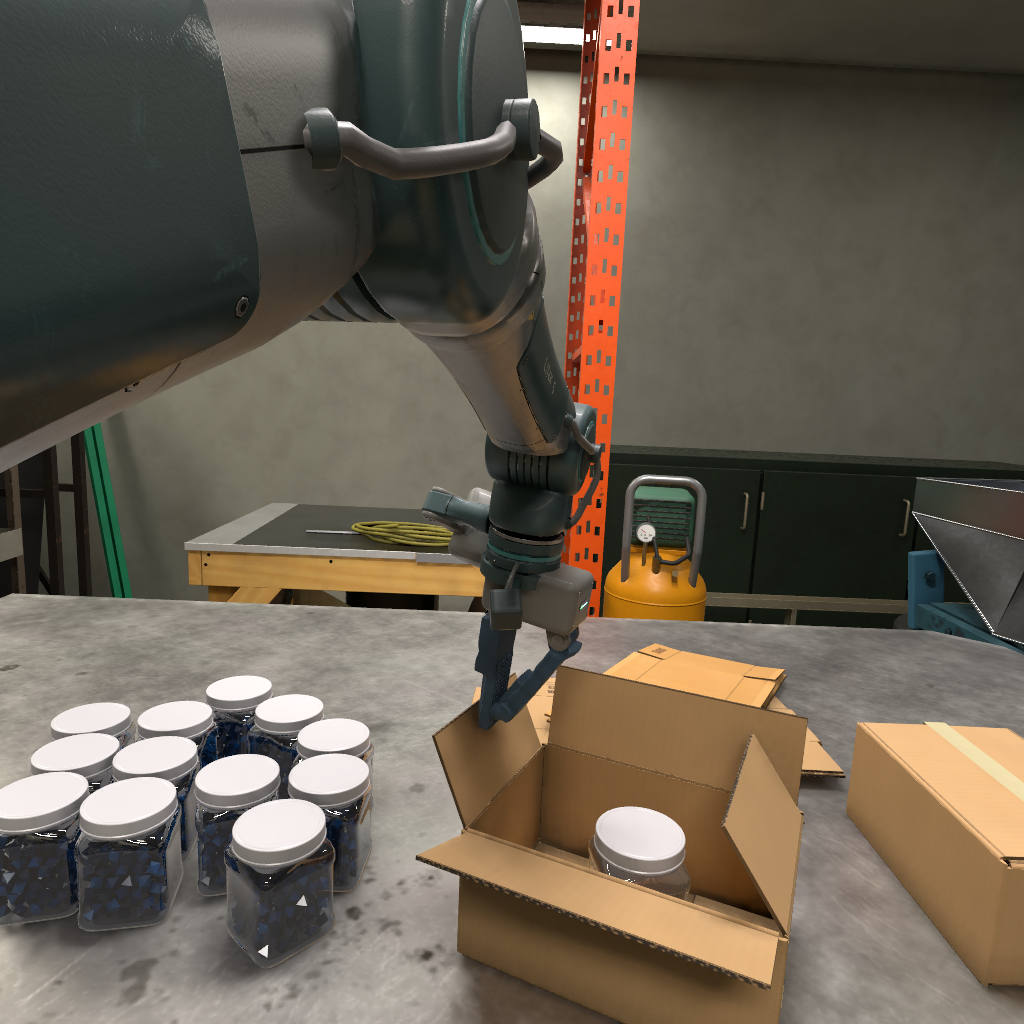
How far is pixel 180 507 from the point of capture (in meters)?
4.01

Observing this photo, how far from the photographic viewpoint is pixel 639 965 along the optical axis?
0.52 m

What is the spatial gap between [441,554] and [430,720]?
3.581ft

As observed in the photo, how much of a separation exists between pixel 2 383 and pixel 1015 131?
4958mm

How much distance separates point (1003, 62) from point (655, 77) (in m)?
1.73

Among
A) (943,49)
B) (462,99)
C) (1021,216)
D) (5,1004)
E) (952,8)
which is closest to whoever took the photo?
(462,99)

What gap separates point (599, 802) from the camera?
0.70 metres

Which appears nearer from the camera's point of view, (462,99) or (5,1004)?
(462,99)

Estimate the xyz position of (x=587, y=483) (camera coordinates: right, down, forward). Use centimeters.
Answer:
(20.4, -7.7, 192.1)

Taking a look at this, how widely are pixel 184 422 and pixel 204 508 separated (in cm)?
48.9

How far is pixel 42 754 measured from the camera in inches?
26.98

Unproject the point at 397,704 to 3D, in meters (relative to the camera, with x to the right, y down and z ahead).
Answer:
(-0.171, 0.288, 1.061)

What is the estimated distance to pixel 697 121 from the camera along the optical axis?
371.0cm

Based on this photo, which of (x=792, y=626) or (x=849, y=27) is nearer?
(x=792, y=626)

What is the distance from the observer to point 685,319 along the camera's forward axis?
152.41 inches

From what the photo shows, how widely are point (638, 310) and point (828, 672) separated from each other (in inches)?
115.75

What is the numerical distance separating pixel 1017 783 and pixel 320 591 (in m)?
1.93

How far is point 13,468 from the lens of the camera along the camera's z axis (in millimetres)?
2926

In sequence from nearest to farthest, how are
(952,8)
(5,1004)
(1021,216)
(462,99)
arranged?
(462,99), (5,1004), (952,8), (1021,216)

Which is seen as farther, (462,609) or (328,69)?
(462,609)

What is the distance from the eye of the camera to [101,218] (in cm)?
9.0

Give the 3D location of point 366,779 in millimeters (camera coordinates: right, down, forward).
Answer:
(-137, 253, 670)

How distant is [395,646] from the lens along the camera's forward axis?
130.2 cm
